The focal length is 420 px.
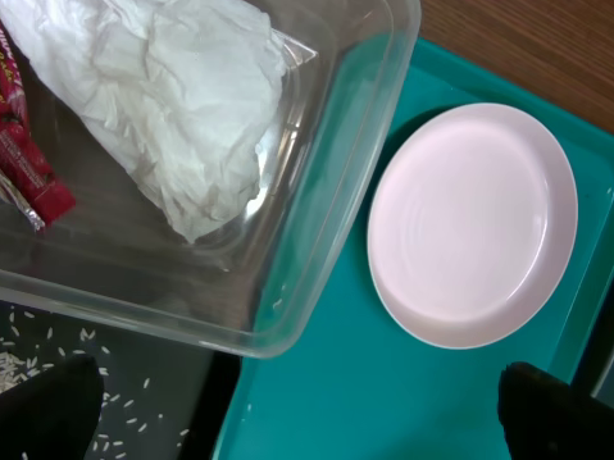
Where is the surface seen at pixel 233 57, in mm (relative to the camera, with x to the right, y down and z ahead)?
(-40, -96, 230)

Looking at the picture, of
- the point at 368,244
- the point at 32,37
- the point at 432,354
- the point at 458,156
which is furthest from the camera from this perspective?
the point at 432,354

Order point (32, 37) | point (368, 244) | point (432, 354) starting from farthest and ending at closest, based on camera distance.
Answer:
1. point (432, 354)
2. point (368, 244)
3. point (32, 37)

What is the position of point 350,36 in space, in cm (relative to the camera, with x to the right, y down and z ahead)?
(2.9, -12.7, 27.3)

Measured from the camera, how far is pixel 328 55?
10.79 inches

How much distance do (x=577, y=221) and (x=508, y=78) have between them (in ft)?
0.447

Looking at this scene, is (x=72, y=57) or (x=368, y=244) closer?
(x=72, y=57)

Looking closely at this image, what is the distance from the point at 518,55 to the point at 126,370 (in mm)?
373

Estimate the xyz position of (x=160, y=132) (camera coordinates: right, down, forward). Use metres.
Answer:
(-0.078, -0.052, 0.220)

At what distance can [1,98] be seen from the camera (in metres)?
0.204

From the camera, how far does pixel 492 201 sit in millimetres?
336

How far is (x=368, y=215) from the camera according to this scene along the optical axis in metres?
0.308

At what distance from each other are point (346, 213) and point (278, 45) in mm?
125

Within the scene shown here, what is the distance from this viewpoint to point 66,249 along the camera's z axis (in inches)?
9.90

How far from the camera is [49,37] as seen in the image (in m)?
0.195

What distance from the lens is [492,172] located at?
0.331 meters

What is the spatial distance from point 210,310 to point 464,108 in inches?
9.04

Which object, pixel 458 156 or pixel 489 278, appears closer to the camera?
pixel 458 156

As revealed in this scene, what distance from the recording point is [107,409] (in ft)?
0.905

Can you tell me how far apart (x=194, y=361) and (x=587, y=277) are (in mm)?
351

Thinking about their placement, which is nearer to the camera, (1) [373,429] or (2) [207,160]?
(2) [207,160]

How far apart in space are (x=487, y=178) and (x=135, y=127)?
260mm

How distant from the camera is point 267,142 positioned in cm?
27.4
